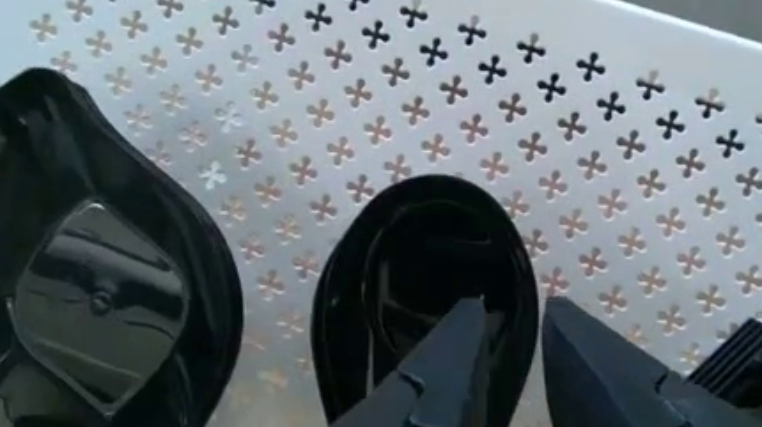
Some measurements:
Prompt: Could you tell me the side and height adjustment to line the gripper up with the white perforated platform near <738, 169> in cm?
Response: 6.0 centimeters right, 1.7 centimeters up

Prompt: Compute the distance along the gripper's forward axis from the finger tips to the white perforated platform near <738, 169>. Answer in cm.
Response: About 4.7 centimeters

